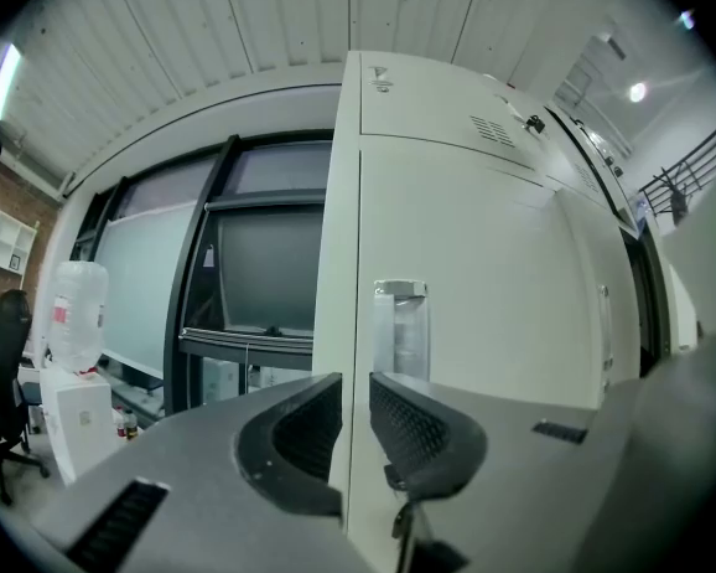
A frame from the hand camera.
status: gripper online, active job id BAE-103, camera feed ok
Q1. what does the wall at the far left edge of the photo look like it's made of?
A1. it looks like it's made of brick.

Q2. Give me the depth of the handle at pixel (400, 328). Report lengths in inches.
A2. 5.2

Q3. Tell me how far into the scene the spot at pixel (352, 161) sits, measured from the camera. Report lengths in inches.
A3. 6.6

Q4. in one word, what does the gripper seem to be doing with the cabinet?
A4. opening

Q5. What's the range from the camera to the spot at pixel (477, 325) in inches?
A5. 5.3

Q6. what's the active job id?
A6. BAE-103

Q7. The handle at pixel (400, 328) and the spot at pixel (198, 155): distance in inches?
A7. 82.5

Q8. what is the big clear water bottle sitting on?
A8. on a white water dispenser

